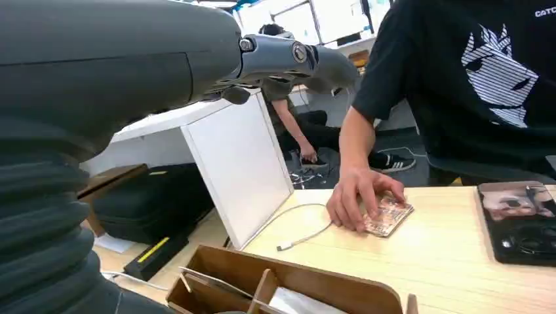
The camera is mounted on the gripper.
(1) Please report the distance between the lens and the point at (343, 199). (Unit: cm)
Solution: 44.7
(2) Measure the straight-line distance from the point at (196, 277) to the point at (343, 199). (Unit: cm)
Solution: 26.5
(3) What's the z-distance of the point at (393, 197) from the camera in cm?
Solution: 47.5
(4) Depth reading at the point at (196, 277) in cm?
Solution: 25.3
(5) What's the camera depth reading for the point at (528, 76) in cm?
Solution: 50.1
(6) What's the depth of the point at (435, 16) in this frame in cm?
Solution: 53.0
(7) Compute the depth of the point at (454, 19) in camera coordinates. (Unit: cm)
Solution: 51.6
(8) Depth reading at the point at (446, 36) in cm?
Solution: 53.2
